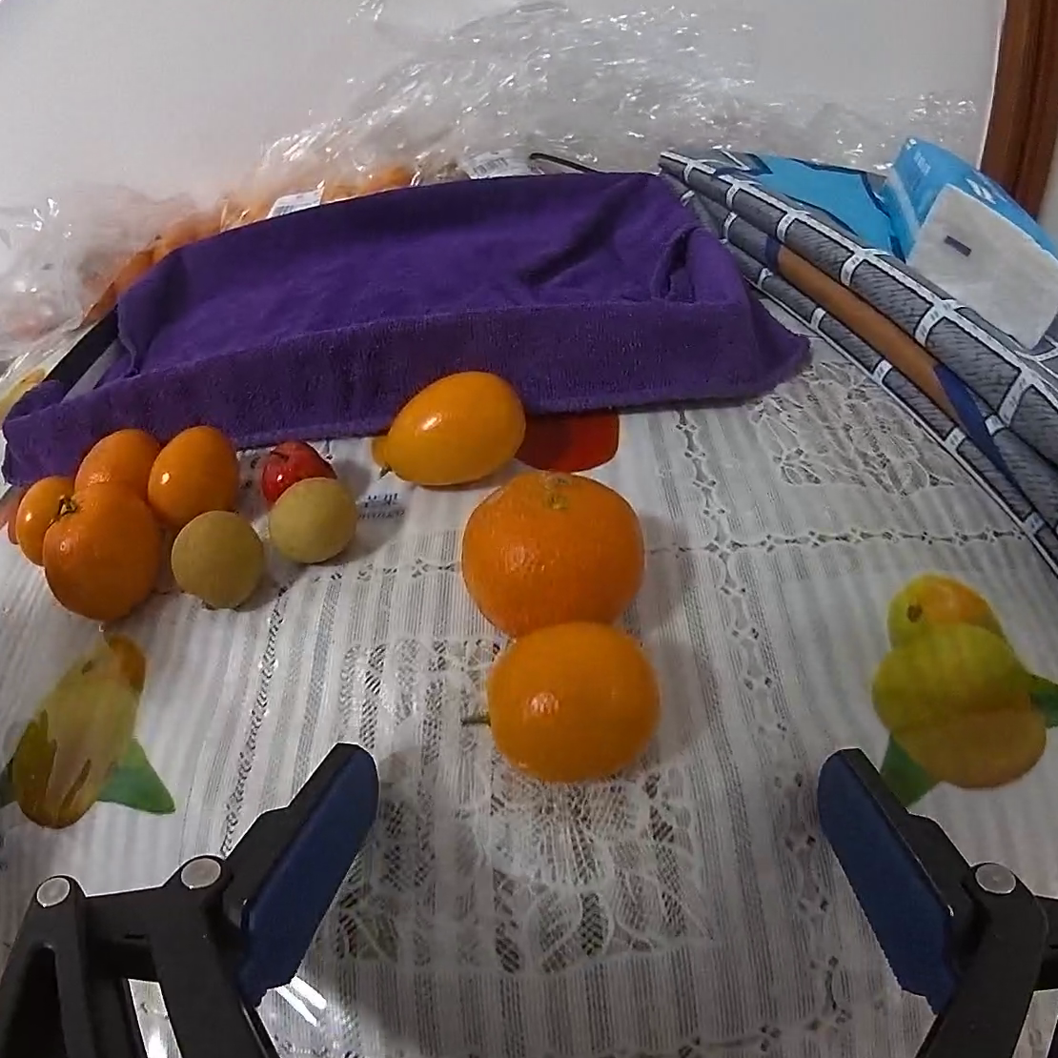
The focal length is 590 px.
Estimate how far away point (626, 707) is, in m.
0.103
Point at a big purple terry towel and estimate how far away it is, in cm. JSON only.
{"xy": [303, 281], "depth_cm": 27.0}
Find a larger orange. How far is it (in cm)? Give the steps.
Location: (552, 548)
Edge pixels: (461, 564), (641, 536)
Apparent size = √((641 - 461)² + (564 - 536)²) = 182 px
Actual size ≈ 4.0 cm
Depth = focal length · actual size / apparent size = 590 · 4.0 / 182 = 13.0 cm
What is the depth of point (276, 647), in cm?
13.5
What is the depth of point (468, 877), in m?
0.103
